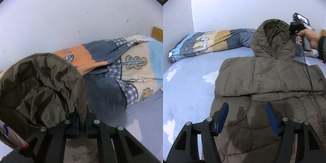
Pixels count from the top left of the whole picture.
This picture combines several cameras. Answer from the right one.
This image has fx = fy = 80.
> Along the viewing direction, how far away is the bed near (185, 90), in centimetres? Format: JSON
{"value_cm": 25.8}
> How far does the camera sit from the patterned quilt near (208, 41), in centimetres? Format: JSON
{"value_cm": 47.2}
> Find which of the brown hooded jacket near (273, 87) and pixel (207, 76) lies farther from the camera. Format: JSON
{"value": "pixel (207, 76)"}
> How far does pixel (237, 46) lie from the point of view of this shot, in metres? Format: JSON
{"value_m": 0.520}
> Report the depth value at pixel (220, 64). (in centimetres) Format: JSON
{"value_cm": 37.7}
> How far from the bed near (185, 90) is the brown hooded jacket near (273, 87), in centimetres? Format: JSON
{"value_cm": 33.7}
